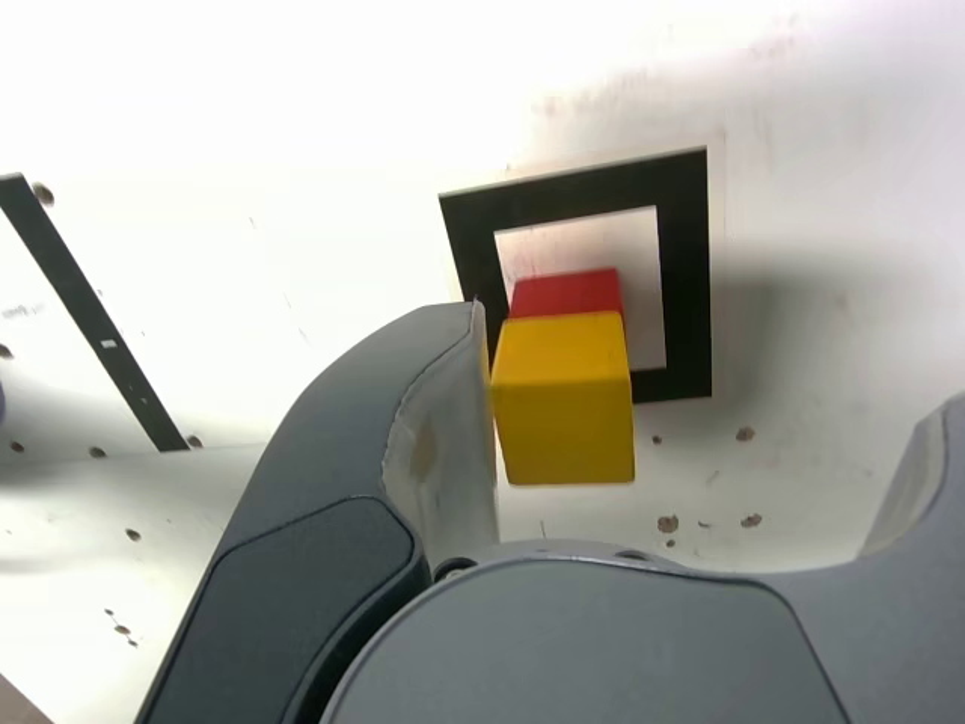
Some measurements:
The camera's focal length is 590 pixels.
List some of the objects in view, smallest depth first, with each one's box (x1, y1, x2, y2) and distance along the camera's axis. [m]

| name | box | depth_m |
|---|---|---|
| yellow cube | [492, 312, 635, 486] | 0.176 |
| red cube | [508, 268, 624, 320] | 0.219 |

